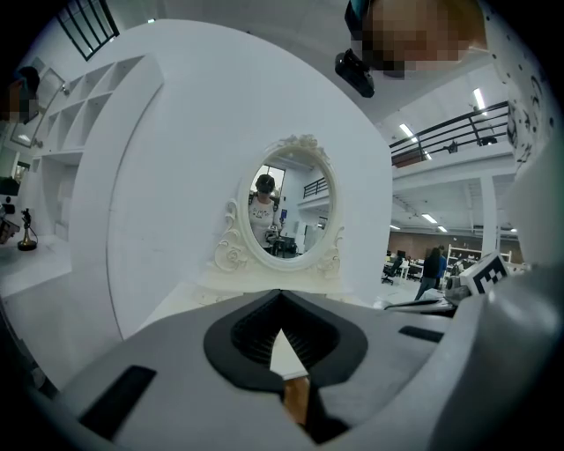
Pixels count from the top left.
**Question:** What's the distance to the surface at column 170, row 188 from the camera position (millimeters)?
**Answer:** 500 millimeters

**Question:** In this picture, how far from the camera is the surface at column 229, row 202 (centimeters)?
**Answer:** 53.8 centimeters

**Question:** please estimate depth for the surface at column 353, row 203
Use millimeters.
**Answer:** 767 millimeters

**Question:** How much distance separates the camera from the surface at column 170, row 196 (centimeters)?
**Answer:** 50.3 centimeters

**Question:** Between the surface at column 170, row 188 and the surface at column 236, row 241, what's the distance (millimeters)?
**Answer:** 408 millimeters

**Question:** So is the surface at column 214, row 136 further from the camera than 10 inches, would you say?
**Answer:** yes

